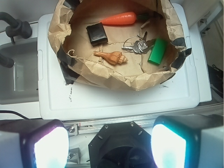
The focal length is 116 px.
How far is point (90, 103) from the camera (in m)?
0.289
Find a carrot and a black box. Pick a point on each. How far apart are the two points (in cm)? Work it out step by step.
Carrot: pixel (119, 18), depth ≈ 28.5 cm
Black box: pixel (96, 34), depth ≈ 27.8 cm
Difference across the image ≈ 7.1 cm
Depth difference = 28.5 - 27.8 = 0.7 cm
Total distance = √(difference across the image² + depth difference²) = √(7.1² + 0.7²) = 7.1 cm
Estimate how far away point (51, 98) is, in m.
0.294
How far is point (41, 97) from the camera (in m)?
0.294
